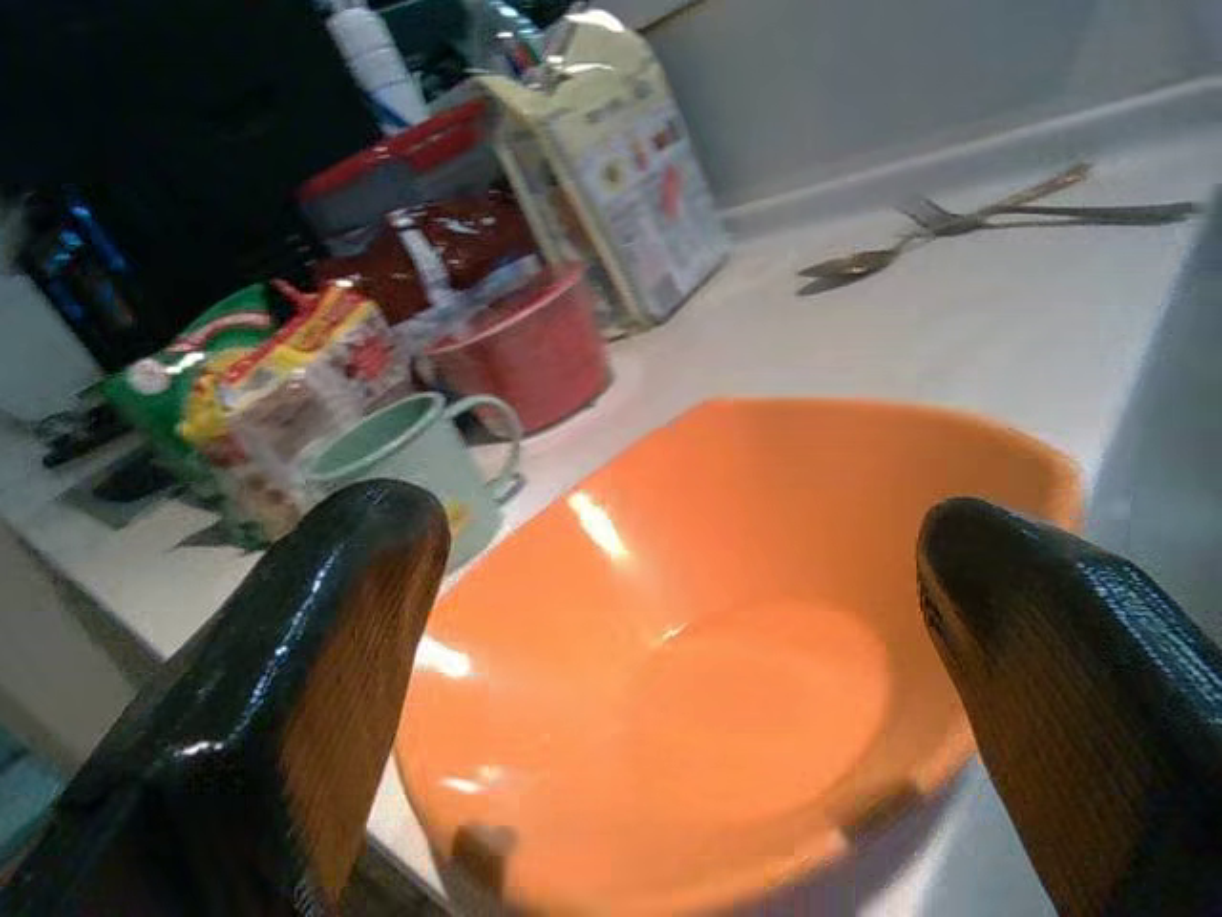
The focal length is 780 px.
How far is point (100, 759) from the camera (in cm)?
5.6
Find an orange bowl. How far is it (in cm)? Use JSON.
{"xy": [728, 650], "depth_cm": 26.7}
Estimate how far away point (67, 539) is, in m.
0.812
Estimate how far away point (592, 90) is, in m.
0.556
